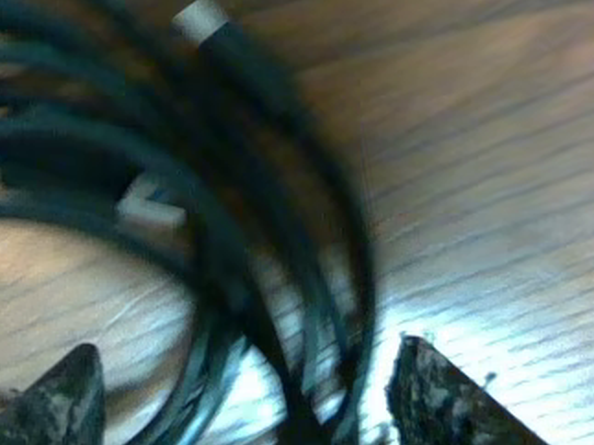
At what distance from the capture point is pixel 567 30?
0.393 ft

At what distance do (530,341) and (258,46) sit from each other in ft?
0.273

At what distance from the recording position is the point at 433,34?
121mm

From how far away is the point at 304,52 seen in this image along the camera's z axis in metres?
0.122

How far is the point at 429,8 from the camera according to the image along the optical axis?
120mm

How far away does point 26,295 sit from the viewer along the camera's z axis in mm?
134

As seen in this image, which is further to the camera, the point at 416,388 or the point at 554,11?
the point at 554,11

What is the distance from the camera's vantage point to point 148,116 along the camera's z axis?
11.7 cm

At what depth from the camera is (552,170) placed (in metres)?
0.125

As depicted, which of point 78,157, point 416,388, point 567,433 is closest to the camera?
point 416,388

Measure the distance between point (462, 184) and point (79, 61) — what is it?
0.081 meters

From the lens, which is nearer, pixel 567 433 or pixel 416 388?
pixel 416 388

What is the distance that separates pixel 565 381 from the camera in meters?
0.133

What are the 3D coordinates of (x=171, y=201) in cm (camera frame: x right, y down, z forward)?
(-2.4, -0.4, 11.4)

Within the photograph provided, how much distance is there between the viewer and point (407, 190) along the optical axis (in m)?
0.127

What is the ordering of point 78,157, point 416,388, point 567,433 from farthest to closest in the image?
1. point 567,433
2. point 78,157
3. point 416,388

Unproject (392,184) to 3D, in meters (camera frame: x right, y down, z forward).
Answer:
(0.019, -0.008, 0.127)

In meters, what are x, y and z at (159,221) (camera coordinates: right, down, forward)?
(-0.028, 0.000, 0.118)

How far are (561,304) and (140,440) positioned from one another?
94 mm

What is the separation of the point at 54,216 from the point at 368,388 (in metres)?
0.076

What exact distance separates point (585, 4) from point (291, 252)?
75 mm

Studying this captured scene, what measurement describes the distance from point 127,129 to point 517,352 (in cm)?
9.3
